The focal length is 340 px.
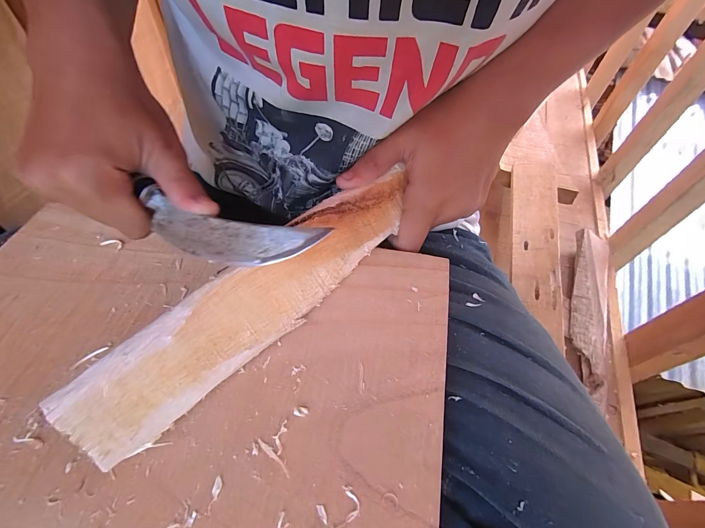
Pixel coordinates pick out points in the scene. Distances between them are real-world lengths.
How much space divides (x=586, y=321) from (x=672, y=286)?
50.38 inches

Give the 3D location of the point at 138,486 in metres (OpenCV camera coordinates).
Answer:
(-0.102, 0.106, 0.160)

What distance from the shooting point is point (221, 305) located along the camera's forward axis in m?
0.176

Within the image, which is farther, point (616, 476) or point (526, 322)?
point (526, 322)

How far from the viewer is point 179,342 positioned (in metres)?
0.165

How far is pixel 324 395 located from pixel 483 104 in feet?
0.691

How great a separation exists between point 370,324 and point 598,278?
479 millimetres

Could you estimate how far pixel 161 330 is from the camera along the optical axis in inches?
6.38

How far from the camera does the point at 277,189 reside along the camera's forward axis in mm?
294

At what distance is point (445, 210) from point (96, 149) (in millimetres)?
208

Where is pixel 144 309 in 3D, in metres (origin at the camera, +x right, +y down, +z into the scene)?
(-0.135, 0.029, 0.218)

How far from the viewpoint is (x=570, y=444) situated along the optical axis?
17.4cm

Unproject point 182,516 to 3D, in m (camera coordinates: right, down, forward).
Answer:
(-0.077, 0.115, 0.152)

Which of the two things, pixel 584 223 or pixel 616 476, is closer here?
pixel 616 476

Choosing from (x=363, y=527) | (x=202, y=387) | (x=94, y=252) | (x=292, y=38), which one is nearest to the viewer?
(x=363, y=527)

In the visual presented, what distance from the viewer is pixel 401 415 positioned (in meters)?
0.178

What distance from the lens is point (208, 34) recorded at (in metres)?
0.253

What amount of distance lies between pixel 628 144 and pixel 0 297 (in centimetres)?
90.9

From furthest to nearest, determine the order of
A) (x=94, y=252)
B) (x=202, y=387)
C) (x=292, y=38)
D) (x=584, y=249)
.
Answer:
(x=584, y=249) → (x=94, y=252) → (x=292, y=38) → (x=202, y=387)

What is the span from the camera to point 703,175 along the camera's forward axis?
437 mm

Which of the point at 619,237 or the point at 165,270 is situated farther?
the point at 619,237

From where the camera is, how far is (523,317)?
25.9 cm

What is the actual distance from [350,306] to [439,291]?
6.0cm
